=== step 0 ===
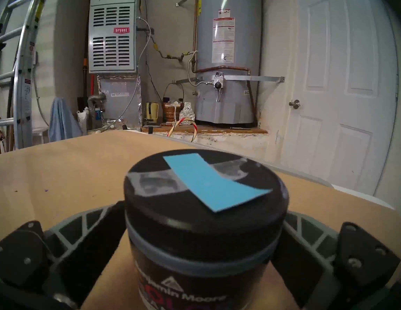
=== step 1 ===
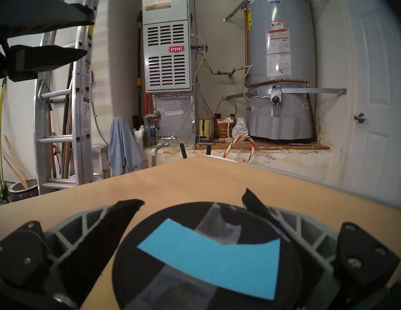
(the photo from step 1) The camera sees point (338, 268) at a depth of 0.048 m.
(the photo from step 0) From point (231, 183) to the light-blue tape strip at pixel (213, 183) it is 0.008 m.
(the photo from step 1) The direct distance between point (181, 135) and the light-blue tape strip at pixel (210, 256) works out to 1.473 m.
